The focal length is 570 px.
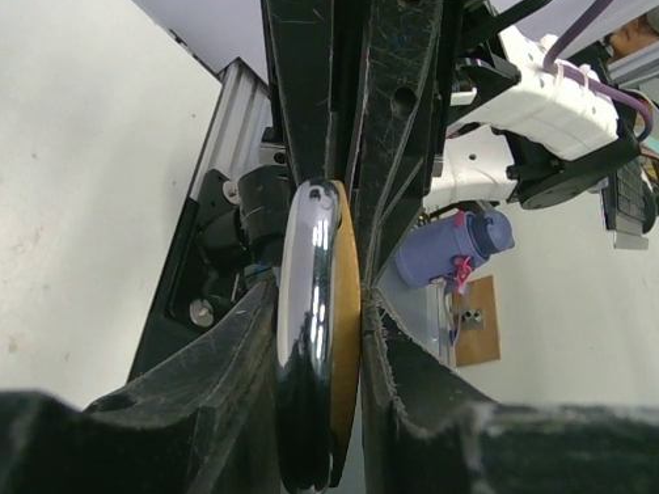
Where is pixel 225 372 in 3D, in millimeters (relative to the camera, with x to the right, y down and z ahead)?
(-16, 19, 88)

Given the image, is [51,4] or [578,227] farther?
[578,227]

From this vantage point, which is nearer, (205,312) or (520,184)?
(520,184)

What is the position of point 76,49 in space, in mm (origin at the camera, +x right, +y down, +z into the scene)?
(-254, -199, 566)

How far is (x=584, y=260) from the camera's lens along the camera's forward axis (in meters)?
2.614

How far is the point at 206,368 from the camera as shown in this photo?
9.0 centimetres

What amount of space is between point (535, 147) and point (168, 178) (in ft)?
1.230

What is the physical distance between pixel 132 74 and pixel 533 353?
2.364 m

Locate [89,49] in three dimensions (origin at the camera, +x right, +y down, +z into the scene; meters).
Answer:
(-0.247, -0.204, 0.581)

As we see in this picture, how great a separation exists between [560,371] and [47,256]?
95.02 inches

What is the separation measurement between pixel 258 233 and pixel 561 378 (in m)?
2.288

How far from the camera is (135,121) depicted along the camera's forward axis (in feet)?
1.965

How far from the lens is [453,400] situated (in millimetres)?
75

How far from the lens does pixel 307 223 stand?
0.122m

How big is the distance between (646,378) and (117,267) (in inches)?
91.30

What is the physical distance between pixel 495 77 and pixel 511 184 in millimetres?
208

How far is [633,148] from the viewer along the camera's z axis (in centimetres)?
46.5

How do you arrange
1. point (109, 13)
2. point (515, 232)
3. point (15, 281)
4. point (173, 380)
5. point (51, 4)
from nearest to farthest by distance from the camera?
point (173, 380)
point (15, 281)
point (51, 4)
point (109, 13)
point (515, 232)

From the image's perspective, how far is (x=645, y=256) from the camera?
2458 mm

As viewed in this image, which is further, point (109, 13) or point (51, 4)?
point (109, 13)

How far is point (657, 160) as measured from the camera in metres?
2.652

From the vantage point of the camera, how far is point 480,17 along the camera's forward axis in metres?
0.285

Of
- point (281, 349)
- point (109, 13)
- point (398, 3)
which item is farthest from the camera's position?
point (109, 13)
